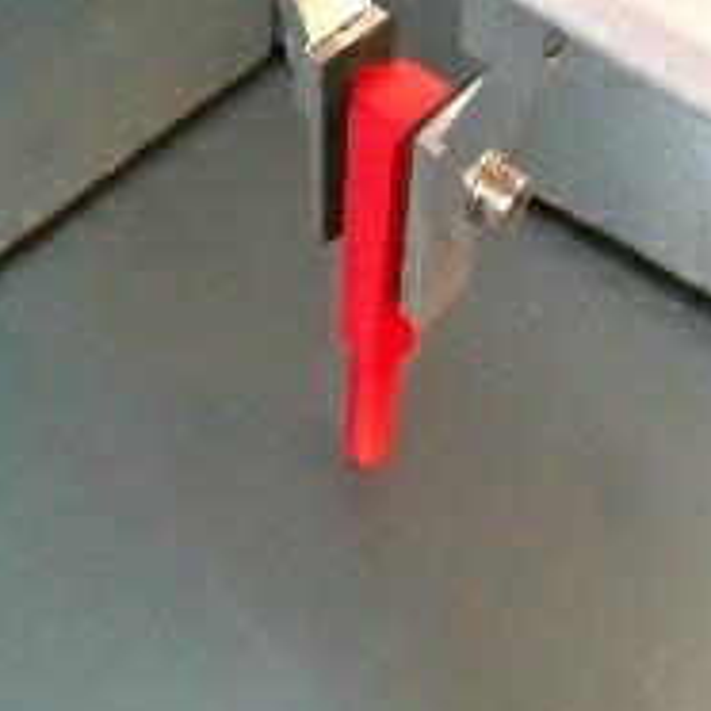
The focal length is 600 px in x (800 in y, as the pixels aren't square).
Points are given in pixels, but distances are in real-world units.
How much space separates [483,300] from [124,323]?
0.141m

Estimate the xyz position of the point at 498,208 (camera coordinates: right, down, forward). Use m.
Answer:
(0.027, -0.021, 0.112)

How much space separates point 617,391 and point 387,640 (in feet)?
0.355

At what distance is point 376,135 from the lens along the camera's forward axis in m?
0.132

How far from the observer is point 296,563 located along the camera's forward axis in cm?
18.0

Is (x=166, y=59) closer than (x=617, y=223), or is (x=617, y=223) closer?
(x=617, y=223)

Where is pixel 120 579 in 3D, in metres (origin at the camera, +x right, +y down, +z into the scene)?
(-0.071, 0.050, 0.178)

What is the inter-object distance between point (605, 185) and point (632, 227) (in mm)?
17

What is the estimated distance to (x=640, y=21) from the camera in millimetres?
66

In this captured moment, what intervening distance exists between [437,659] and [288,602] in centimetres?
4.4

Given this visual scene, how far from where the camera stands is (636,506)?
7.49 inches

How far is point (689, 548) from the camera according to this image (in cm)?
18.3

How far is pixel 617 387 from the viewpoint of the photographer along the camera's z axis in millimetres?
215

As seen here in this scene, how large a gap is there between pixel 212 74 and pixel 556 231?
0.587ft

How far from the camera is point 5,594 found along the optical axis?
0.175m

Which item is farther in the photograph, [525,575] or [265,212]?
[265,212]

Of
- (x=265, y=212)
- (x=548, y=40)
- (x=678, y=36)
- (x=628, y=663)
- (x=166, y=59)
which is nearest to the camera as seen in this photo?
(x=678, y=36)

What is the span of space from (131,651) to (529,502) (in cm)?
12.4

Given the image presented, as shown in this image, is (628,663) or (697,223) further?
(697,223)

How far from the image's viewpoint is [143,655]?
6.53 inches

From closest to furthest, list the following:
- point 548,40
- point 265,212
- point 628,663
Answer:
point 548,40 → point 628,663 → point 265,212

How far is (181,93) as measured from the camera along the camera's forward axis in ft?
0.966

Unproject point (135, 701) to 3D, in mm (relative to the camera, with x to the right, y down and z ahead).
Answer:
(-60, 70, 159)
